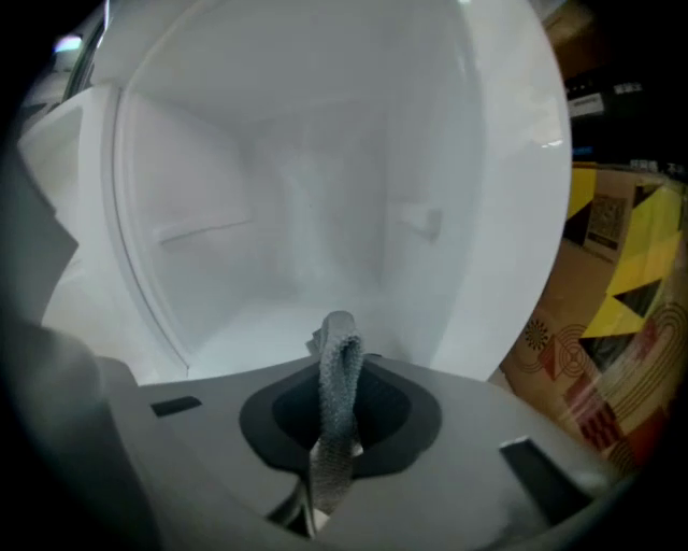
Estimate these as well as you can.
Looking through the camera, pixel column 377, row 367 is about 80 millimeters away.
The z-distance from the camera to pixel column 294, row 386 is 62 millimeters.
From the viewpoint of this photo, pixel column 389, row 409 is 63 millimeters away.
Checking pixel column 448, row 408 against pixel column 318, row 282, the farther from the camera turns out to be pixel column 318, row 282.
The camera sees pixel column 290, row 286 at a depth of 227 millimeters.
